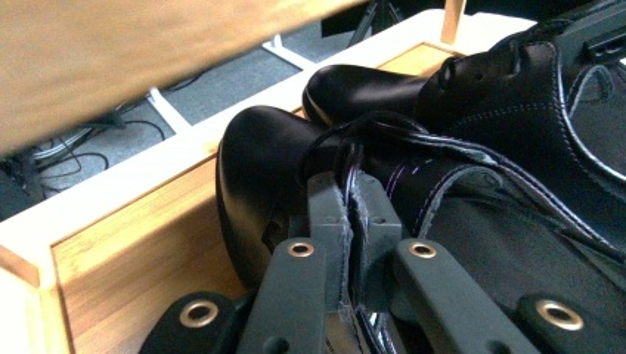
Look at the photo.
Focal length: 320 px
Estimate the distance between the camera and the bottom rail near (135, 244). Measure in m. Just the number.
0.237
Estimate how far from the lens the spot at (265, 68) is. Measure in m. Just the number.
1.966
Check whether the spot at (434, 283) lies at a greater depth than the spot at (62, 229). Write 1 for yes and 0 for no.
0
How far is it from the bottom rail near (135, 244) over to the spot at (62, 229) (m)? Just the number.
0.072
Now find how far the spot at (265, 68) is from the spot at (434, 283). Measure in m. Just the number.
2.051
Could you check which is nearer to the camera, the spot at (250, 64) or the spot at (414, 103)?
spot at (414, 103)
